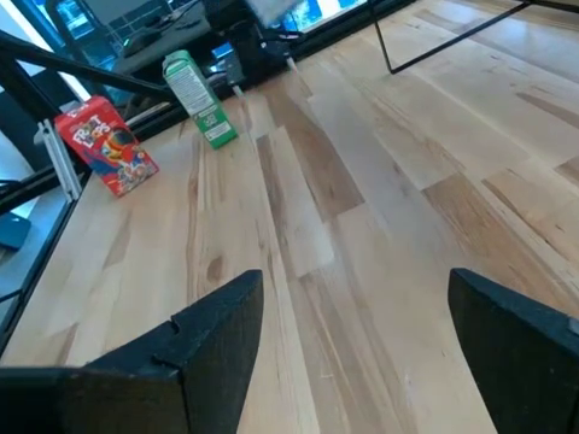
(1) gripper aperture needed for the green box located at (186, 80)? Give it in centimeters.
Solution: approximately 4.4 centimeters
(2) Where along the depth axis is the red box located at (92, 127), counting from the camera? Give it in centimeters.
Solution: approximately 52.4 centimeters
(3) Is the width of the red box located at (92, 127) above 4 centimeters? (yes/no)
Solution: yes
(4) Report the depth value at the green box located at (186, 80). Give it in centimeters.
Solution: approximately 50.4 centimeters
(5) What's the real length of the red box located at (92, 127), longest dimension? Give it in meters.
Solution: approximately 0.125 meters
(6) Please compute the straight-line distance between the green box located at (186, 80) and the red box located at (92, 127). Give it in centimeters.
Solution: approximately 14.8 centimeters
